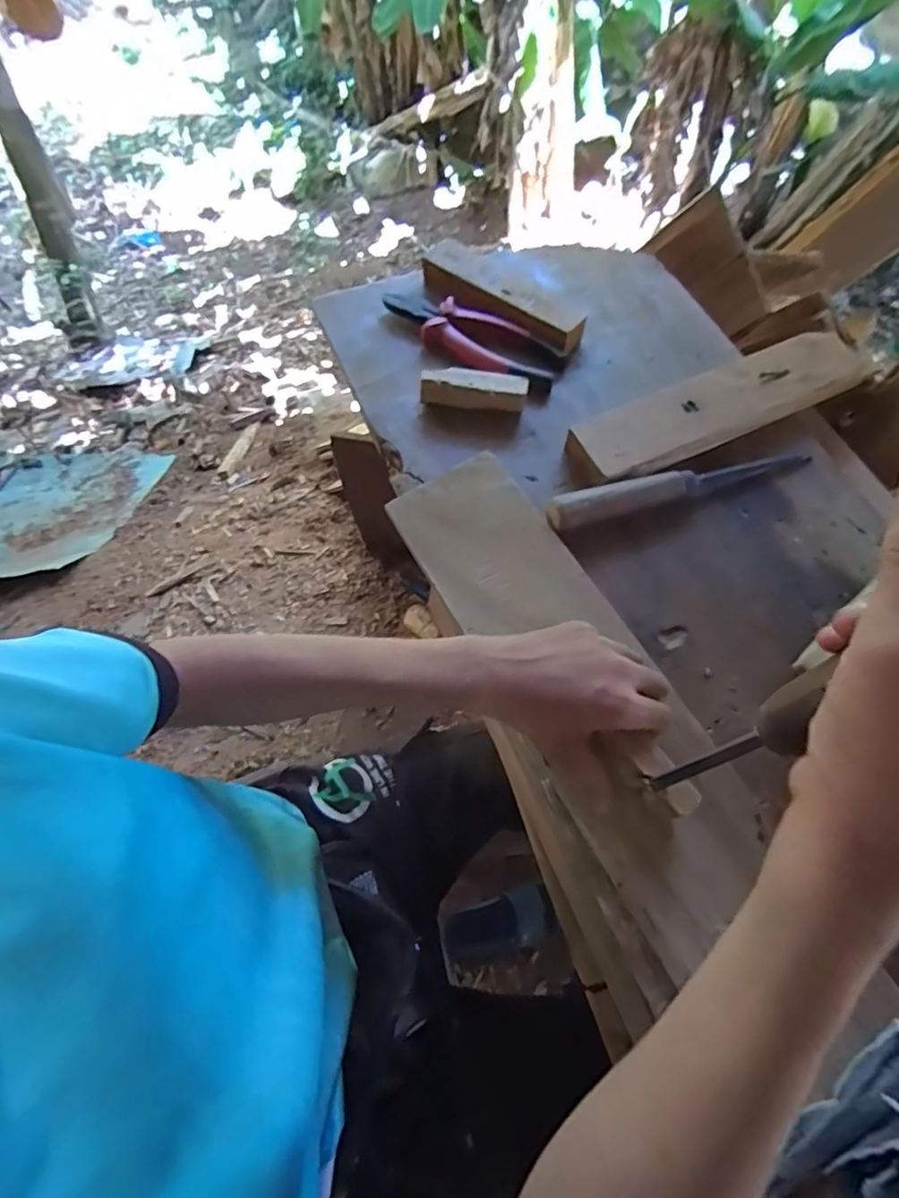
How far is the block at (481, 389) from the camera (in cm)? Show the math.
Edges: (419, 382), (527, 397)
Real size across the line of sight ≈ 9.4 cm
Apparent size = √((527 − 419)² + (397 − 382)²) = 109 px
Focal length ≈ 560 px
Depth = focal length × real size ÷ apparent size = 560 × 9.4 ÷ 109 = 48.3 cm
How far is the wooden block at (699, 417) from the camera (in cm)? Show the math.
Edges: (574, 468), (862, 354)
Real size across the line of sight ≈ 26.5 cm
Apparent size = √((862 − 574)² + (468 − 354)²) = 310 px
Depth = focal length × real size ÷ apparent size = 560 × 26.5 ÷ 310 = 47.9 cm
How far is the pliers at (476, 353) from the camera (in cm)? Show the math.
Edges: (382, 302), (557, 372)
Real size across the line of sight ≈ 17.5 cm
Apparent size = √((557 − 382)² + (372 − 302)²) = 188 px
Depth = focal length × real size ÷ apparent size = 560 × 17.5 ÷ 188 = 52.1 cm
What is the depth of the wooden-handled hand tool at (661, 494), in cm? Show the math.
Edges: (548, 520), (809, 456)
Real size across the line of sight ≈ 21.3 cm
Apparent size = √((809 − 548)² + (520 − 456)²) = 269 px
Depth = focal length × real size ÷ apparent size = 560 × 21.3 ÷ 269 = 44.3 cm
